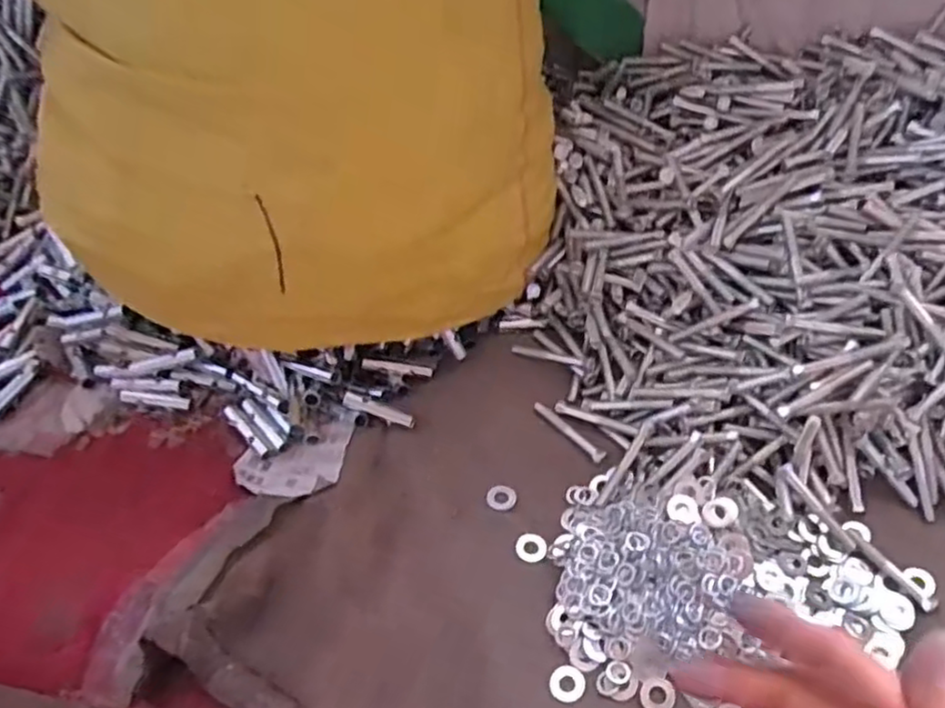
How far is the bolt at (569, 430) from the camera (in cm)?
41.6
